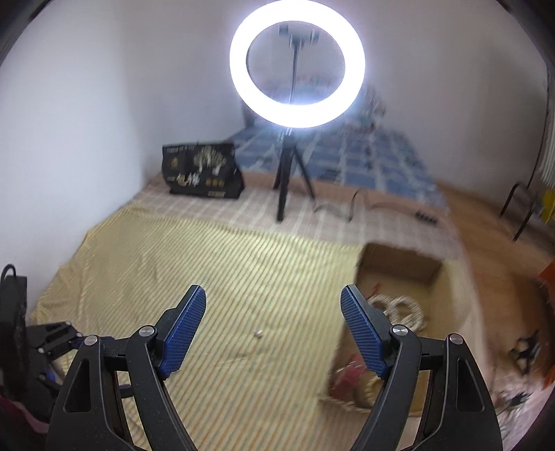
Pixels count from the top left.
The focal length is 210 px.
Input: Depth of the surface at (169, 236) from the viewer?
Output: Approximately 44.4 centimeters
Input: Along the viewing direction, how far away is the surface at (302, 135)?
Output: Approximately 100.0 centimeters
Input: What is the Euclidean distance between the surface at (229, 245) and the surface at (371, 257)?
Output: Approximately 27.2 centimeters
